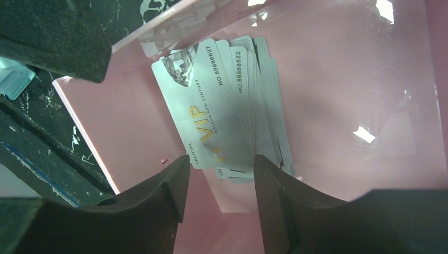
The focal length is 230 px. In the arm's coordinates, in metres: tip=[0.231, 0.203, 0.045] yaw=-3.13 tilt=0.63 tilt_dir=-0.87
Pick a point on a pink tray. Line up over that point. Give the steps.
Pink tray: at (363, 64)
Going straight down, the gripper lands at: (221, 147)
Gap right in the picture ≈ 0.077 m
Gap up in the picture ≈ 0.059 m
Picture right, in the arm's axes = (cos(yaw), sin(yaw)) = (cos(-3.13), sin(-3.13)) = (-1.000, -0.012)
Picture up, in the arm's axes = (-sin(yaw), cos(yaw)) = (0.012, -1.000)
Move = gap right * picture right + gap up * picture up = 0.077 * (-1.000, -0.012) + 0.059 * (0.012, -1.000) = (-0.076, -0.060) m
Target = tip + move = (0.231, 0.203) + (-0.076, -0.060) = (0.155, 0.143) m
Distance to move = sqrt((-0.076)^2 + (-0.060)^2) = 0.097 m
Lined up to begin with (within 0.02 m)? 0.097 >= 0.02, so no
